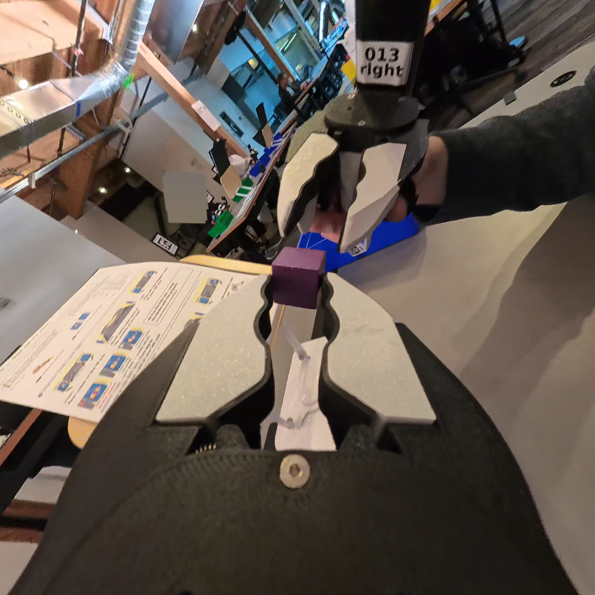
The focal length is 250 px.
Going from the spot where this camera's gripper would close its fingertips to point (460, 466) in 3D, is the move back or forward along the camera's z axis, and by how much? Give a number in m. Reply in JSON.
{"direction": "back", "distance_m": 0.090}

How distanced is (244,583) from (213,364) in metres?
0.048

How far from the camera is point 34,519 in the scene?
1173mm

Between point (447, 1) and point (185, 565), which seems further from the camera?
point (447, 1)

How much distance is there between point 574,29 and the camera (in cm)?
161.3

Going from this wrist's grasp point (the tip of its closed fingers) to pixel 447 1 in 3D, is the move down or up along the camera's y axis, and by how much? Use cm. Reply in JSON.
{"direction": "up", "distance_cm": 134.3}

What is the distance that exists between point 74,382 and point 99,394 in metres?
0.050

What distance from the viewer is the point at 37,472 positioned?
1.483 m

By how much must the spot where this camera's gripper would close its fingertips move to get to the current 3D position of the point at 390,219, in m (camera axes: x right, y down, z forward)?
(0.072, -0.050, 0.050)

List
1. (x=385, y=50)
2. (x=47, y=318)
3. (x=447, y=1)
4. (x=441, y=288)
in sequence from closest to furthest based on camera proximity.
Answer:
1. (x=385, y=50)
2. (x=441, y=288)
3. (x=447, y=1)
4. (x=47, y=318)

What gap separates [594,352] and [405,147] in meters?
0.286

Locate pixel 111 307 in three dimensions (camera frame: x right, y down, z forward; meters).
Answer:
(-0.328, 0.018, 0.440)

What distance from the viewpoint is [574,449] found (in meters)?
0.227

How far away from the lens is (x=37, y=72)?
3300mm

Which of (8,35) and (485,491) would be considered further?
(8,35)

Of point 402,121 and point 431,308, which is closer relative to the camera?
point 402,121

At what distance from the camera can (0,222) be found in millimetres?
3349

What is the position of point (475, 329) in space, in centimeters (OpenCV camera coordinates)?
(24.3, 4.4, 34.1)

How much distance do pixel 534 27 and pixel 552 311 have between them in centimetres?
310.4

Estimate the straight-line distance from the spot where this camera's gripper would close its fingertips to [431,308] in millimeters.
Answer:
342

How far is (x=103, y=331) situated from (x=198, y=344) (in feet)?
1.408

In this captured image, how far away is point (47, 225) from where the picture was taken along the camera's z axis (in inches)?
145.99

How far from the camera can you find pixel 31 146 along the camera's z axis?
3838mm

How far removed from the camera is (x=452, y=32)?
1350 mm

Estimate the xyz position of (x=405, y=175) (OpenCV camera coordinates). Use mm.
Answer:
(68, -77, 158)

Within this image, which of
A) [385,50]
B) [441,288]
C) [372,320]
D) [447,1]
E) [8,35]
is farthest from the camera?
[8,35]

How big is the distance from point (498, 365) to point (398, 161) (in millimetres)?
281
